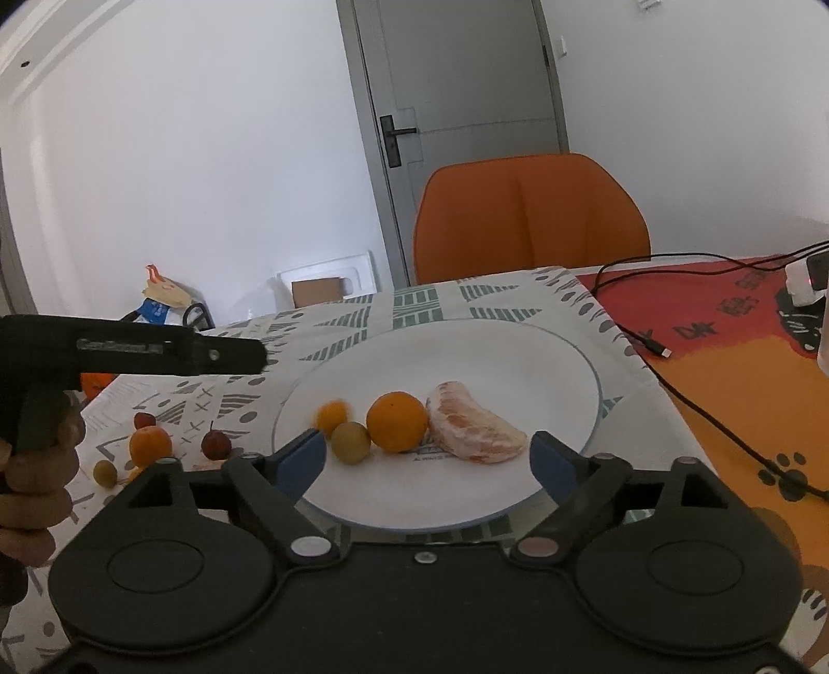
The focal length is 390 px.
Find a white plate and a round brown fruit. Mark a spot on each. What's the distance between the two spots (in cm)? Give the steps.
White plate: pixel (525, 373), depth ≈ 26.5 cm
Round brown fruit: pixel (349, 438), depth ≈ 22.4 cm
Difference in the image plane ≈ 12.0 cm
Depth difference = 26.5 - 22.4 = 4.1 cm
Total distance = √(difference in the image plane² + depth difference²) = √(12.0² + 4.1²) = 12.7 cm
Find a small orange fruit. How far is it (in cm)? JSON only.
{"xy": [335, 412], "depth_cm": 23.3}
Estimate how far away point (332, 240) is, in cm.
165.3
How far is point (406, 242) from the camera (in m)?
1.653
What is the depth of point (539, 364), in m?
0.260
